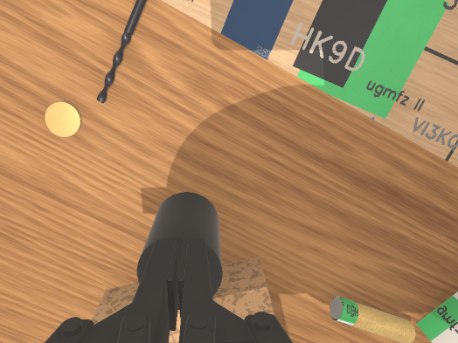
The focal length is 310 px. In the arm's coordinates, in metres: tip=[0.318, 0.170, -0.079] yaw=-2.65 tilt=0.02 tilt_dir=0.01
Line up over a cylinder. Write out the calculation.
Cylinder: pixel (186, 223)
Spot straight below the gripper: (184, 244)
Gap right in the image ≈ 0.001 m
Gap up in the image ≈ 0.004 m
Image right, in the arm's axes = (cos(yaw), sin(yaw)) = (cos(-2.65), sin(-2.65)) = (-0.882, -0.472)
Image up, in the arm's axes = (-sin(yaw), cos(yaw)) = (0.472, -0.882)
Move = gap right · image right + gap up · image up = 0.001 · (-0.882, -0.472) + 0.004 · (0.472, -0.882) = (0.001, -0.004) m
Target = tip + move = (0.318, 0.170) + (0.001, -0.004) = (0.319, 0.166) m
Length of the move = √(0.001² + (-0.004)²) = 0.004 m
Already lined up (within 0.02 m)? 0.004 < 0.02, so yes
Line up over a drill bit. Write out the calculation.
Drill bit: pixel (128, 31)
Spot straight below the gripper: (184, 244)
Gap right in the image ≈ -0.028 m
Gap up in the image ≈ 0.092 m
Image right, in the arm's axes = (cos(yaw), sin(yaw)) = (cos(-2.65), sin(-2.65)) = (-0.882, -0.472)
Image up, in the arm's axes = (-sin(yaw), cos(yaw)) = (0.472, -0.882)
Move = gap right · image right + gap up · image up = -0.028 · (-0.882, -0.472) + 0.092 · (0.472, -0.882) = (0.068, -0.068) m
Target = tip + move = (0.318, 0.170) + (0.068, -0.068) = (0.386, 0.102) m
Length of the move = √(0.068² + (-0.068)²) = 0.096 m
Already lined up (within 0.02 m)? 0.096 ≥ 0.02, so no
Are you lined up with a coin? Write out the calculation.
Coin: pixel (63, 119)
Spot straight below the gripper: (184, 244)
Gap right in the image ≈ -0.068 m
Gap up in the image ≈ 0.049 m
Image right, in the arm's axes = (cos(yaw), sin(yaw)) = (cos(-2.65), sin(-2.65)) = (-0.882, -0.472)
Image up, in the arm's axes = (-sin(yaw), cos(yaw)) = (0.472, -0.882)
Move = gap right · image right + gap up · image up = -0.068 · (-0.882, -0.472) + 0.049 · (0.472, -0.882) = (0.083, -0.011) m
Target = tip + move = (0.318, 0.170) + (0.083, -0.011) = (0.401, 0.159) m
Length of the move = √(0.083² + (-0.011)²) = 0.084 m
Lined up (within 0.02 m)? 0.084 ≥ 0.02, so no
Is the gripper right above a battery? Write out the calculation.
Battery: pixel (372, 320)
Spot straight below the gripper: (184, 244)
Gap right in the image ≈ 0.108 m
Gap up in the image ≈ -0.077 m
Image right, in the arm's axes = (cos(yaw), sin(yaw)) = (cos(-2.65), sin(-2.65)) = (-0.882, -0.472)
Image up, in the arm's axes = (-sin(yaw), cos(yaw)) = (0.472, -0.882)
Move = gap right · image right + gap up · image up = 0.108 · (-0.882, -0.472) + (-0.077) · (0.472, -0.882) = (-0.132, 0.017) m
Target = tip + move = (0.318, 0.170) + (-0.132, 0.017) = (0.186, 0.187) m
Length of the move = √((-0.132)² + 0.017²) = 0.133 m
Lined up (within 0.02 m)? 0.133 ≥ 0.02, so no
